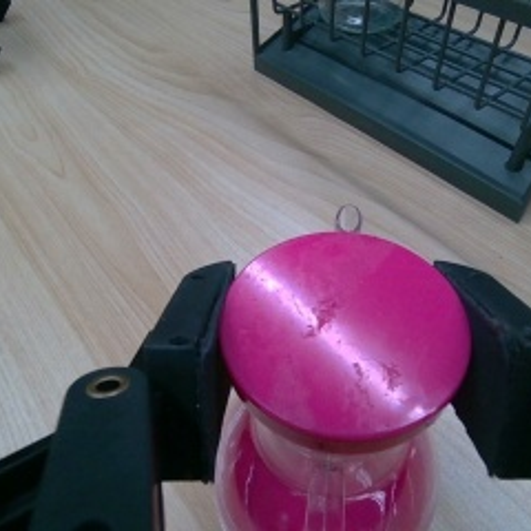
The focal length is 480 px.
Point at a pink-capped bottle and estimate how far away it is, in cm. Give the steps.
Position in the image: (344, 332)
Opposite edges: (229, 367), (461, 377)
Apparent span = sqrt((461 - 229)**2 + (377 - 367)**2) = 232 px
Actual span ~ 3.5 cm
Distance = focal length * actual span / apparent span = 480 * 3.5 / 232 = 7.2 cm
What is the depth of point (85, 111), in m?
0.338
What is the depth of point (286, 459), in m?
0.084
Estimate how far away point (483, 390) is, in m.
0.077
